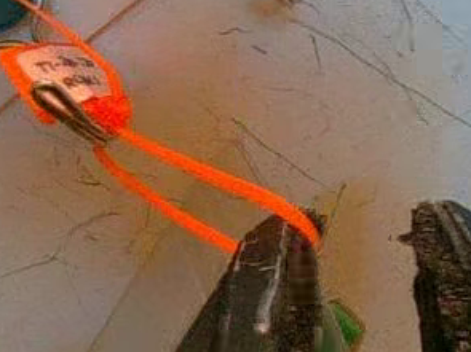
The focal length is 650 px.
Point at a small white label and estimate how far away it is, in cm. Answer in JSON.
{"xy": [63, 64], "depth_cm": 10.7}
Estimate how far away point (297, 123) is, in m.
0.128
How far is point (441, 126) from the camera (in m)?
0.133
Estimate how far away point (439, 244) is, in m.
0.093
